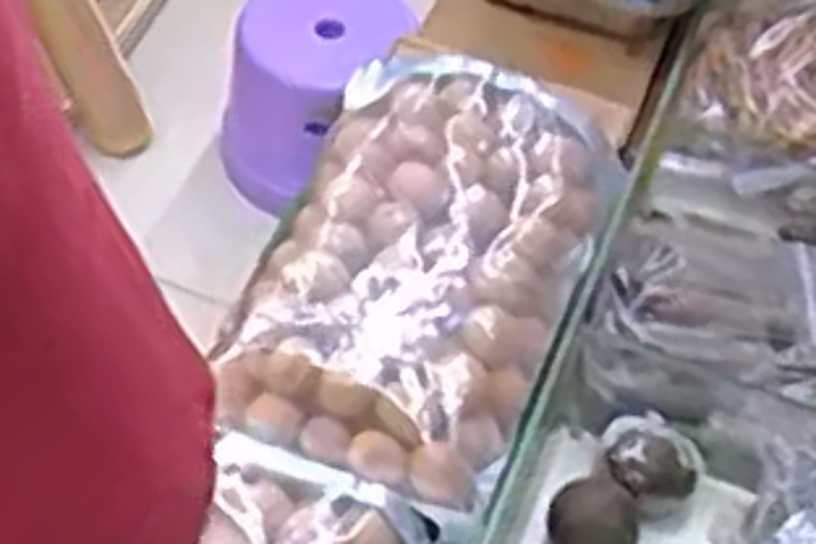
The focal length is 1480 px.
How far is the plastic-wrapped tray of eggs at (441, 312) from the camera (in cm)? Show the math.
Edges: (498, 68), (327, 466)
True span ≈ 26.4 cm
Span in the image = √((498 - 327)² + (466 - 68)²) = 433 px
Distance = focal length · true span / span in the image = 1480 · 26.4 / 433 = 90.2 cm
